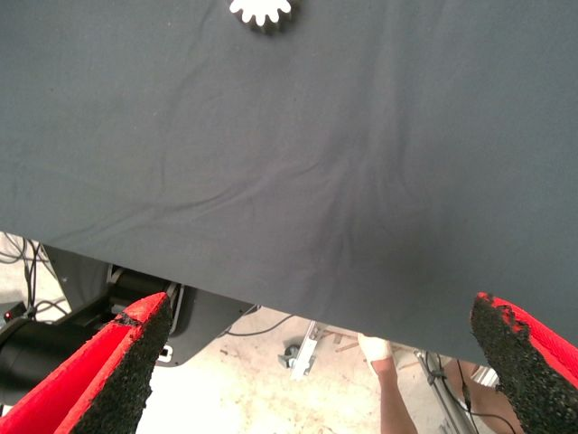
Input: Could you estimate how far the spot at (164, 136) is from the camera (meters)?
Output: 0.286 meters
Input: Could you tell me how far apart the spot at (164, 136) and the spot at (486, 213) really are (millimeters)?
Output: 282 millimeters
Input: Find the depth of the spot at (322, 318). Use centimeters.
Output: 33.1 centimeters
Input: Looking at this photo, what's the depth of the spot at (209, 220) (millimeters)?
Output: 305 millimeters
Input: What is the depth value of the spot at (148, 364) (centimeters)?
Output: 8.5 centimeters
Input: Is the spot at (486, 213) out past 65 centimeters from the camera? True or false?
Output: false
